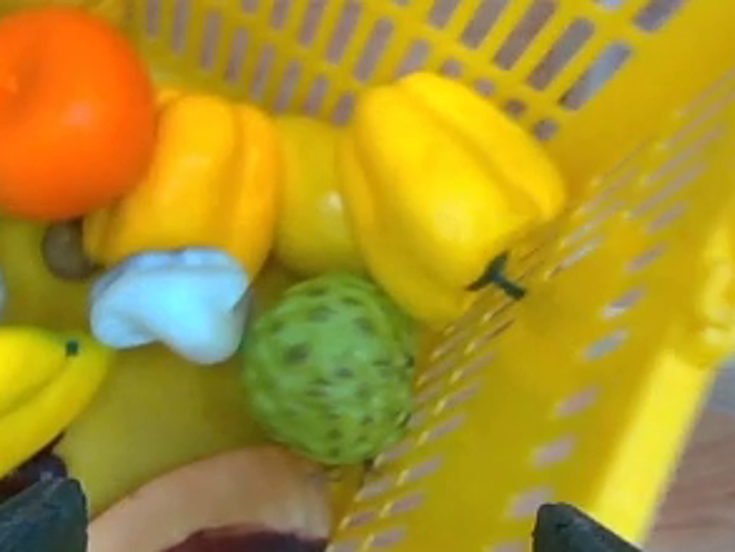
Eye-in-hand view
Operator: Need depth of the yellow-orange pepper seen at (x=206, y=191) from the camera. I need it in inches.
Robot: Depth: 14.6 in.
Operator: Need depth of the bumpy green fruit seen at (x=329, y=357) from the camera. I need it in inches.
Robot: Depth: 14.7 in.
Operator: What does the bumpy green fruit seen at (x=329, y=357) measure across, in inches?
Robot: 2.6 in, roughly.
